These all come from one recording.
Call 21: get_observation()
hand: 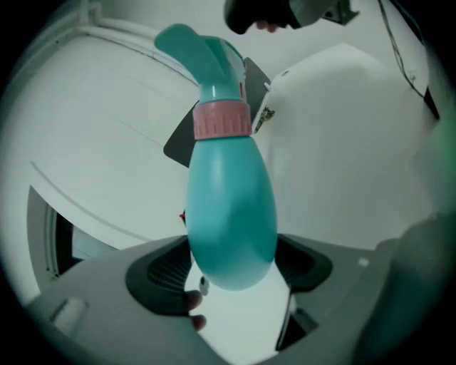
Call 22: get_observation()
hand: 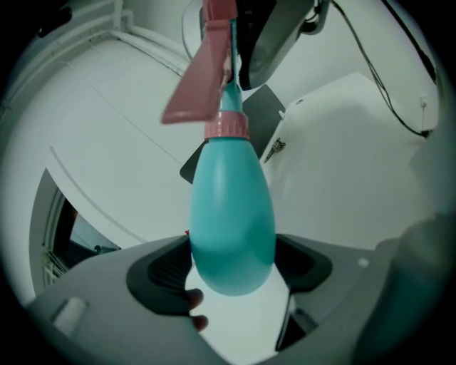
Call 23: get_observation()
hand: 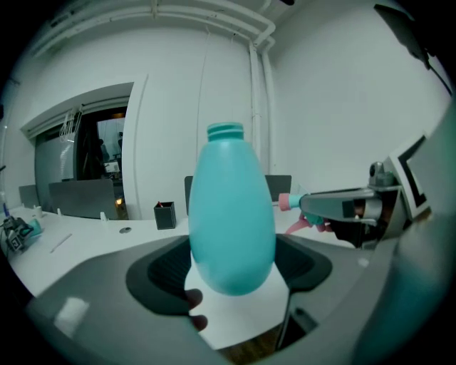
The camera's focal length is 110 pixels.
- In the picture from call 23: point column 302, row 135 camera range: 703 millimeters
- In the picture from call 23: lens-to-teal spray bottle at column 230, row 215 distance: 57 millimeters
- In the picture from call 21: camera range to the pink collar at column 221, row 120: 51 millimeters
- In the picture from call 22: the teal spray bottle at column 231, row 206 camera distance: 56 millimeters
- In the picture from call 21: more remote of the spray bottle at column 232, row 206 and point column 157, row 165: point column 157, row 165
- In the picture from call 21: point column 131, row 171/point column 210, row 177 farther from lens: point column 131, row 171
